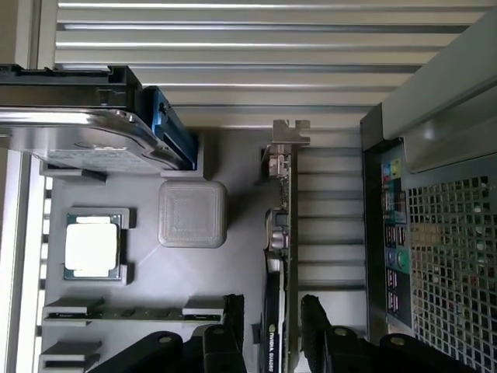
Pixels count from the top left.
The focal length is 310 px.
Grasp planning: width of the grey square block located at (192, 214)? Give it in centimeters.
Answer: 2.9 cm
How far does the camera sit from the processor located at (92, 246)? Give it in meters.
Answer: Somewhere near 0.251 m.
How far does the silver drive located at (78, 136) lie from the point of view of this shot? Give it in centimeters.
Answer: Depth: 14.5 cm.
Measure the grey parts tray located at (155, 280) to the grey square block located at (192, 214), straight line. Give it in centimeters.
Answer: Around 16.0 cm.
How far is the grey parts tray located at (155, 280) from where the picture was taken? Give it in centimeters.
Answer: It's about 26.3 cm away.
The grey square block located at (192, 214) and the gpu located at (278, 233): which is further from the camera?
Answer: The gpu is farther.
